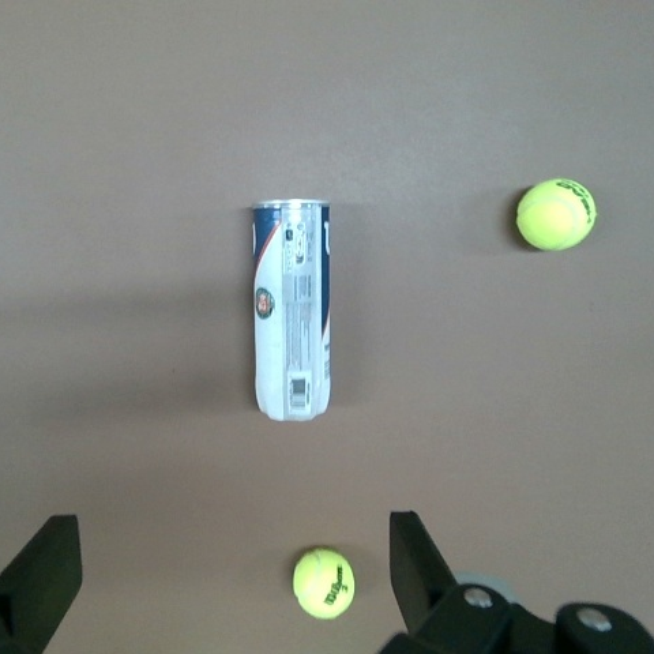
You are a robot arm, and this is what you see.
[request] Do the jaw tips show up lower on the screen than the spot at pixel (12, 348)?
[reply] yes
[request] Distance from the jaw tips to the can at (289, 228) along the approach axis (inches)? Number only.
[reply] 12.9
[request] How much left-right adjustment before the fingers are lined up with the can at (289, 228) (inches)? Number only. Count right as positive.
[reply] +1.2
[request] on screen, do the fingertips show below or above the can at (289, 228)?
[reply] below
